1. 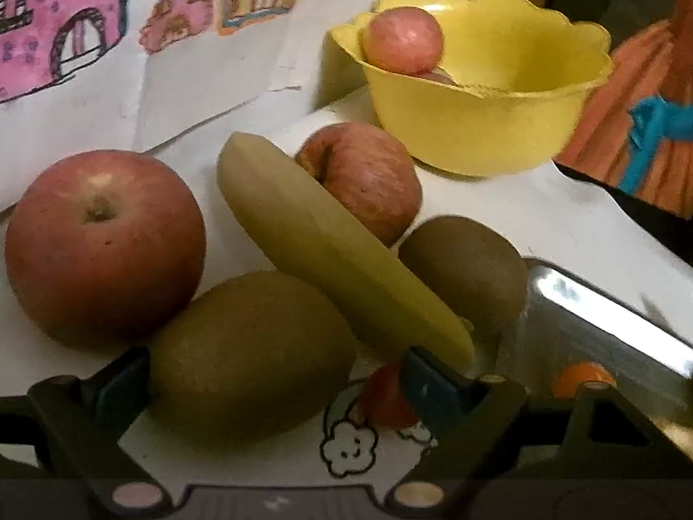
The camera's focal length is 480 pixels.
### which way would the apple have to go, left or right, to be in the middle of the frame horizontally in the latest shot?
right

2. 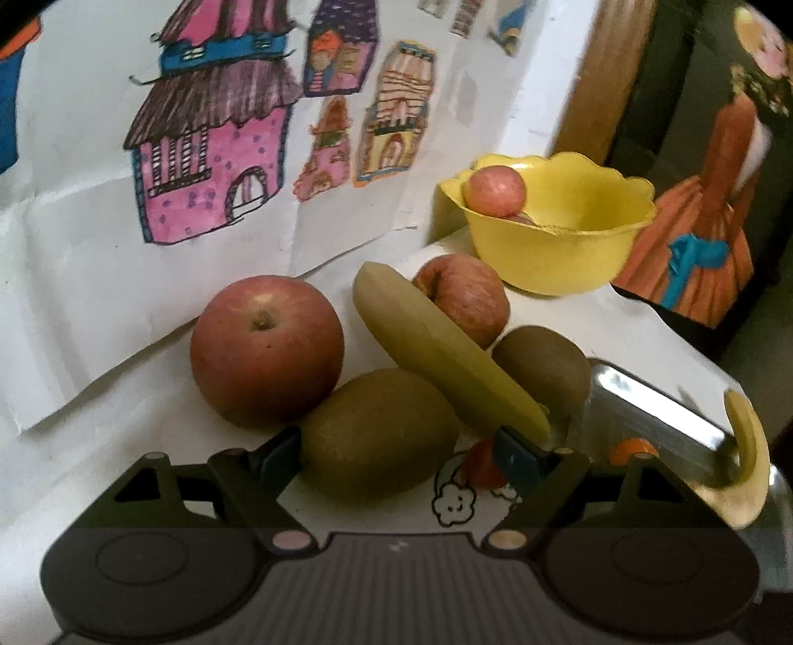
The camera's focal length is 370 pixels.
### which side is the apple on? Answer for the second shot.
left

